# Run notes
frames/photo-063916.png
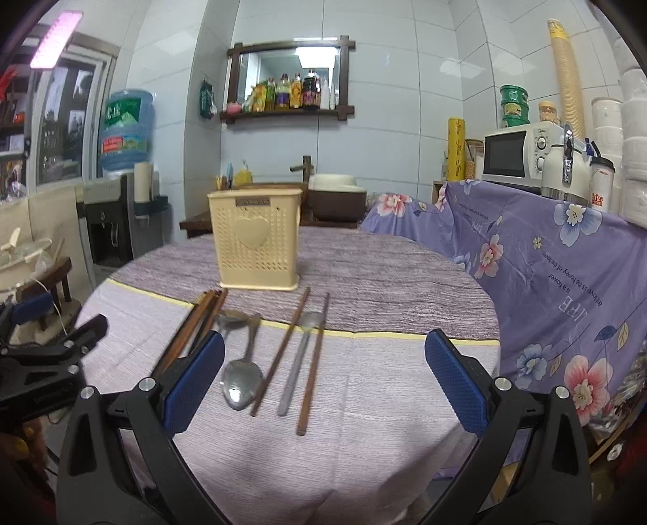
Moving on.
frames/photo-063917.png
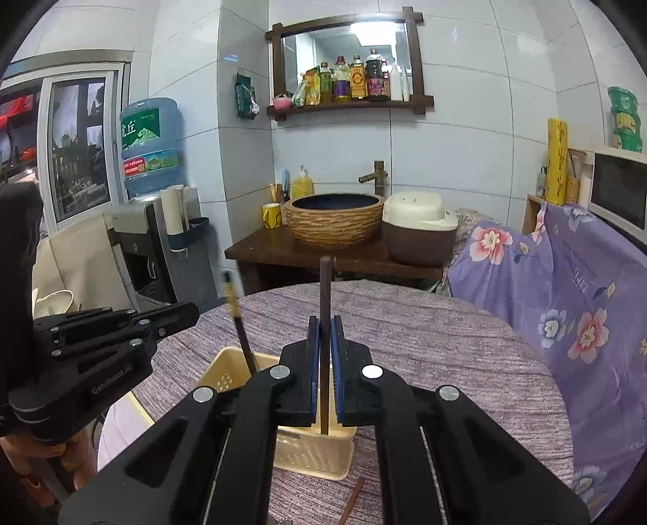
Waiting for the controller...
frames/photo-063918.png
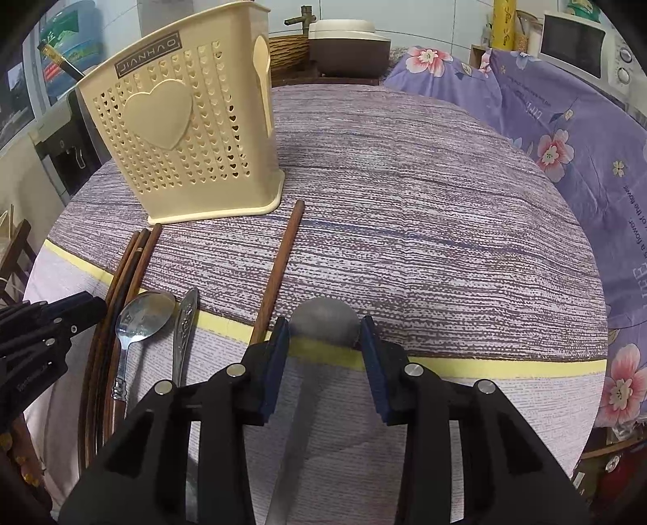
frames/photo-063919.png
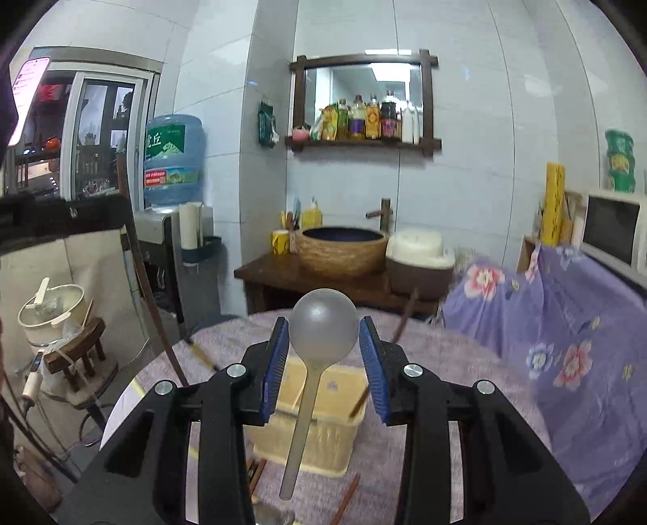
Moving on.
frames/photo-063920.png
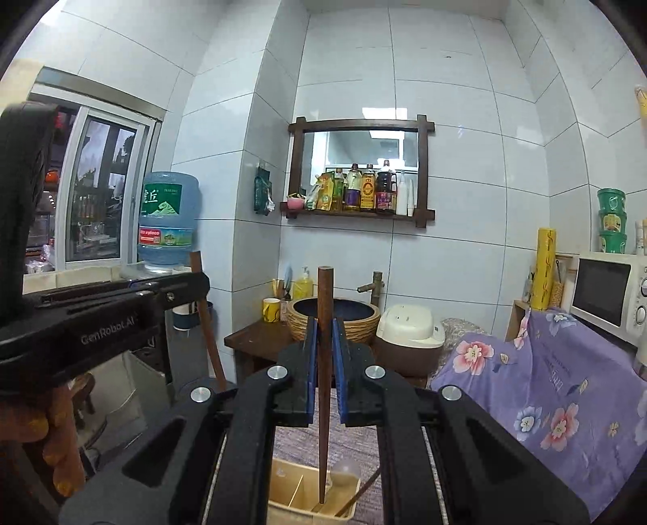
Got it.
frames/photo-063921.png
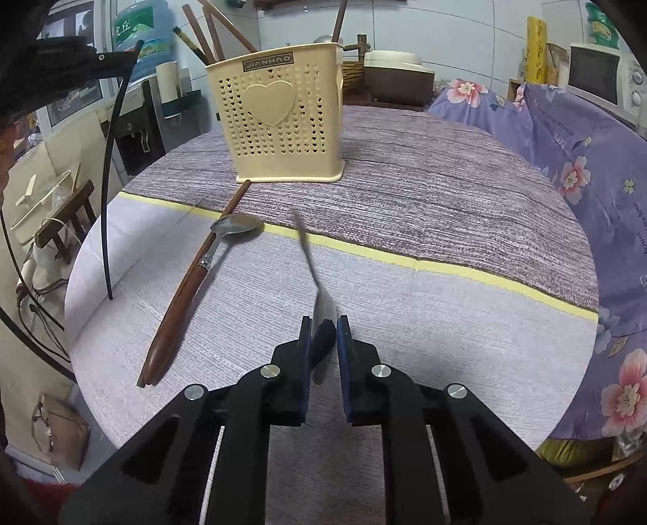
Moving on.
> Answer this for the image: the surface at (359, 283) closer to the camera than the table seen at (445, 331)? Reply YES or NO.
NO.
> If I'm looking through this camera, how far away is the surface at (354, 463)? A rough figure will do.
Approximately 9cm.
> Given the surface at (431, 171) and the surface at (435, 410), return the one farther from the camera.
Farther: the surface at (431, 171)
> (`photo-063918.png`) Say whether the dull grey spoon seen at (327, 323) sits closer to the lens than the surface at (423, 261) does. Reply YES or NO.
YES.
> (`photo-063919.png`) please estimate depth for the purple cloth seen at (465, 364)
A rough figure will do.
Roughly 44cm.
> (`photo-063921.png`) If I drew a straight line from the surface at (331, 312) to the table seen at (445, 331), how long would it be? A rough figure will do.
Best guess: 7cm.
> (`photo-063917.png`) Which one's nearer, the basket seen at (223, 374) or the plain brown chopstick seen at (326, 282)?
It's the plain brown chopstick.
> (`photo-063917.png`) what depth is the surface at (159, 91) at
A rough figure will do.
Somewhere near 78cm.
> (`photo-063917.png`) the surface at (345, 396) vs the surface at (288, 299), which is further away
I'd go with the surface at (288, 299).
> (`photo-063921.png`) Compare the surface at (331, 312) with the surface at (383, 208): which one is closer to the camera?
The surface at (331, 312) is closer to the camera.
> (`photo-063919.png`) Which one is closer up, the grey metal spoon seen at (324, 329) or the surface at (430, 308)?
The grey metal spoon seen at (324, 329), I think.
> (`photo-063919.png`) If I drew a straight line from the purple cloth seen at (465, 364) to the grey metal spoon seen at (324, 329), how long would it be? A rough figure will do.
About 48cm apart.
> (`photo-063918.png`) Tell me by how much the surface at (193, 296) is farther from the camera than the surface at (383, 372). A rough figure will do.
The surface at (193, 296) is 7cm farther back.
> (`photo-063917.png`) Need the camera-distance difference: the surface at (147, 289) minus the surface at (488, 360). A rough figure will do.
Just about 59cm.
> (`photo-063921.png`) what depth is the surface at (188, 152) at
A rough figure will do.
The camera is 43cm from the surface at (188, 152).
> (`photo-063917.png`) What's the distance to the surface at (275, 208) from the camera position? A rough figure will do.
It's 113cm away.
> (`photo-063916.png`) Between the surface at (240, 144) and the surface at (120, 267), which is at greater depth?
The surface at (240, 144) lies farther out.
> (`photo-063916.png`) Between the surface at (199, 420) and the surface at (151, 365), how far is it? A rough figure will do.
Just about 10cm.
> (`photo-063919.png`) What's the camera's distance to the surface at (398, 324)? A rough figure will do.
The camera is 61cm from the surface at (398, 324).
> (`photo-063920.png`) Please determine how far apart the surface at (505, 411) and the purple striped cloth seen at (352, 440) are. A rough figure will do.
It comes to 58cm.
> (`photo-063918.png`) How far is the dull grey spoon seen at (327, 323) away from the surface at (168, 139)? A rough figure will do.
About 16cm, straight-line.
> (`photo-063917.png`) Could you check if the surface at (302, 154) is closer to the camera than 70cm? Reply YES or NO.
NO.
